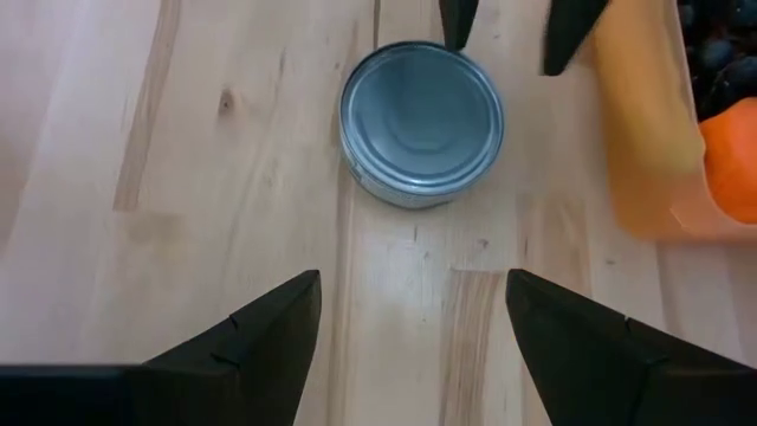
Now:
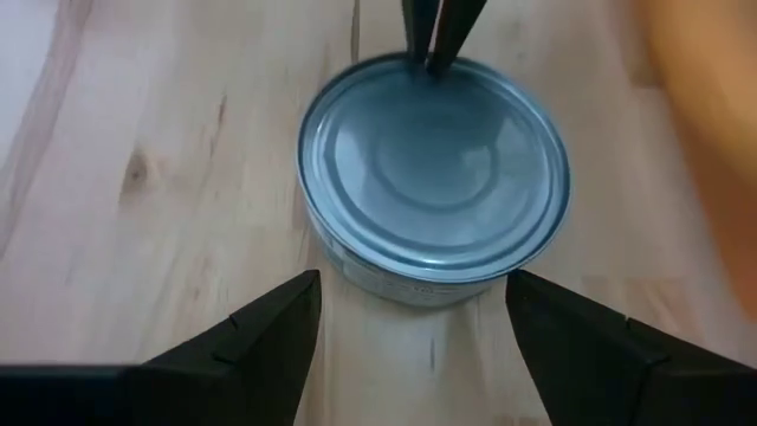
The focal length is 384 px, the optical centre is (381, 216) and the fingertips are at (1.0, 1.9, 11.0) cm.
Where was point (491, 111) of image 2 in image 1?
[464, 87]
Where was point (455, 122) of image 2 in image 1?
[439, 95]
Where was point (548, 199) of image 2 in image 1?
[490, 145]
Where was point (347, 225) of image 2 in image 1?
[366, 155]
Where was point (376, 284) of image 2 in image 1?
[381, 192]
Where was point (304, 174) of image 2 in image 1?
[342, 119]
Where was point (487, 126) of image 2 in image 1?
[460, 97]
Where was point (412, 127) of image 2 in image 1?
[411, 97]
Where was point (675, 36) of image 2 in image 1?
[607, 33]
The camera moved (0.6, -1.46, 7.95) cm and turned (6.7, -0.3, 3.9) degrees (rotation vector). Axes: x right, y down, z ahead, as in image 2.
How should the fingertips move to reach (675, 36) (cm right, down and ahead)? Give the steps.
Same point in image 1: (607, 33)
Lens distortion: small
With the camera's turn undone = (607, 33) rotated by (-6.7, 0.3, -3.9) degrees = (588, 71)
Parallax in x = 588 - 675 = -87 px
Pixels from centre = 588 - 381 = 207 px
Depth = (focal length · move right - pixels from centre · move ahead) / parallax = (384 · 0.6 - 207 · 7.95) / (-87) = (230.4 - 1645.65) / (-87) = -1415.25 / (-87) = 16.3 cm
Right of the camera ≈ 12.7 cm
Down from the camera ≈ -7.8 cm
Offset = (right, down, depth) - fingertips = (12.7, -7.8, 16.3) - (1.0, 1.9, 11.0) = (11.7, -9.7, 5.3) cm
Would the fingertips close on that exact spot? no
